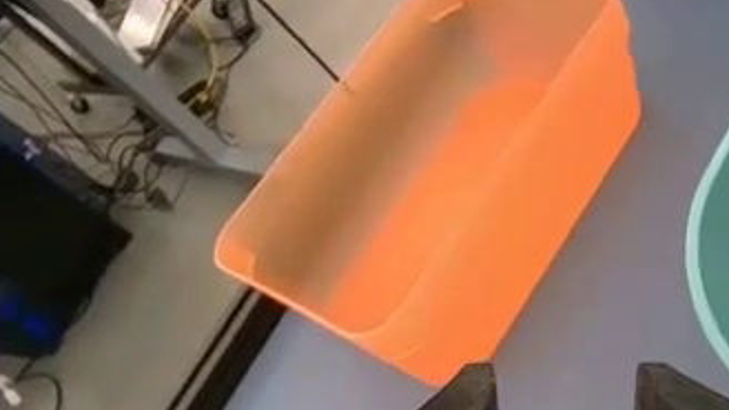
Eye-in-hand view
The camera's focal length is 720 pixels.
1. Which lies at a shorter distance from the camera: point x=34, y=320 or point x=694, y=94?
point x=694, y=94
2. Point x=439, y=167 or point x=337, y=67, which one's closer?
point x=439, y=167
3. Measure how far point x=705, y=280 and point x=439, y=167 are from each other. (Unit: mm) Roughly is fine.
259 millimeters
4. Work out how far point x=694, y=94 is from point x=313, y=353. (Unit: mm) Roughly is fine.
222 millimeters
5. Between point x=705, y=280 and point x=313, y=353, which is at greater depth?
point x=313, y=353
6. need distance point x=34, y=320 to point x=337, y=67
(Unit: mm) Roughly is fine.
1137 millimeters
